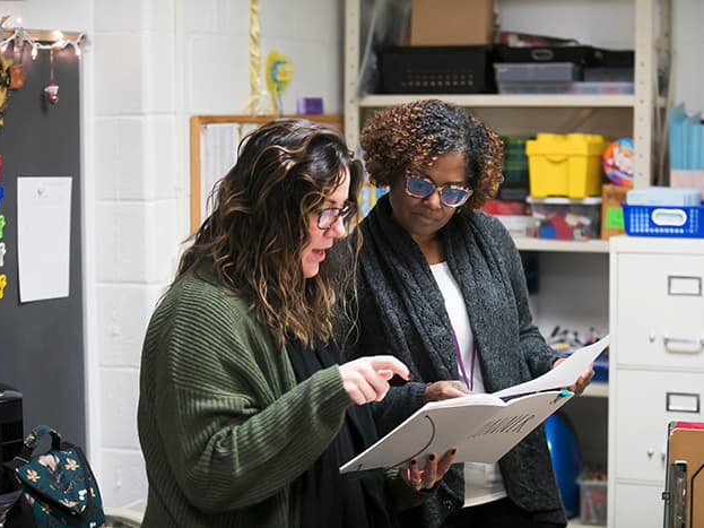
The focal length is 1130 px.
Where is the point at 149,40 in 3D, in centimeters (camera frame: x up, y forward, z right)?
(62, 313, -56)

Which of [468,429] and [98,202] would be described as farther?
[98,202]

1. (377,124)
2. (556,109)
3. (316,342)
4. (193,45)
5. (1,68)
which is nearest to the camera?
(316,342)

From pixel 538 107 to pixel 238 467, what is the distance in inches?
110

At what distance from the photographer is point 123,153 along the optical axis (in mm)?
3144

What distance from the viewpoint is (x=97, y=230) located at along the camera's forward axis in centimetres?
318

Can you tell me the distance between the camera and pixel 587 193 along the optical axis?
3.69 metres

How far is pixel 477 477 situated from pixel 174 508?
848 mm

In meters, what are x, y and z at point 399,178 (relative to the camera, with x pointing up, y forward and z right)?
(0.17, 2.26, 0.09)

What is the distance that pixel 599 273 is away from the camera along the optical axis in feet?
13.3

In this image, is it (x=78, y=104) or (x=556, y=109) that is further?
(x=556, y=109)

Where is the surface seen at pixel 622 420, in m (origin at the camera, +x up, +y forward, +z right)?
(-0.46, 3.35, 0.80)

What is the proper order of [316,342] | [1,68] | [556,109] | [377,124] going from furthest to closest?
[556,109] → [1,68] → [377,124] → [316,342]

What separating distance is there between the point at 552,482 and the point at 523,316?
0.36 m

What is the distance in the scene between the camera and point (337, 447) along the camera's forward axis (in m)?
1.76

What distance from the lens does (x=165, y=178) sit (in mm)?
3224

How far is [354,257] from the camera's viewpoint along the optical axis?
7.05ft

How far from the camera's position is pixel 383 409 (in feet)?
7.06

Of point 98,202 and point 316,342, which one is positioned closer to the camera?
point 316,342

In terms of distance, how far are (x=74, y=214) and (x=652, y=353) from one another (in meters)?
1.70

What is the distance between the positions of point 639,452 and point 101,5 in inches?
79.1

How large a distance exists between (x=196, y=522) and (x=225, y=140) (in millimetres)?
1990

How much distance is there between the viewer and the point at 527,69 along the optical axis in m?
3.77
